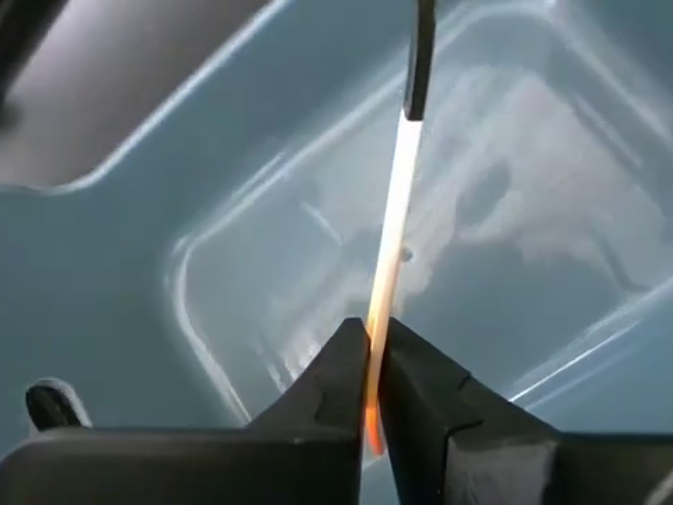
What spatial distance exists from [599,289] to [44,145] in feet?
0.760

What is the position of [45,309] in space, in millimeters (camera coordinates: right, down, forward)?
(-87, 17, 133)

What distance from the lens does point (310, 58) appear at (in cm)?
13.4

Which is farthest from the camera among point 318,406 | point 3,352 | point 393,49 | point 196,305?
point 196,305

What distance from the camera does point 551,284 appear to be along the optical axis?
5.42 inches

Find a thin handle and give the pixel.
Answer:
[394,253]

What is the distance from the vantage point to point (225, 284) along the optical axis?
6.74 inches

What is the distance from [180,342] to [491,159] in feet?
0.423

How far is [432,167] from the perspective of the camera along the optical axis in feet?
0.492

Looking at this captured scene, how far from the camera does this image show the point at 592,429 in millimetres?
130

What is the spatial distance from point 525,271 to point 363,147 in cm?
6.6

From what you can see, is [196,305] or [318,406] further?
[196,305]

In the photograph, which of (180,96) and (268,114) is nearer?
(180,96)

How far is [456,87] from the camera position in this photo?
5.83 inches

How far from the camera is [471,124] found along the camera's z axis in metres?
0.146

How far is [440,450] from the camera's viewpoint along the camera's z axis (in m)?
0.061

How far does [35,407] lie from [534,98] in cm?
16.9

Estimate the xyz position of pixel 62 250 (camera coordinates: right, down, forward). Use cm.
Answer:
(-8.3, -0.1, 13.5)
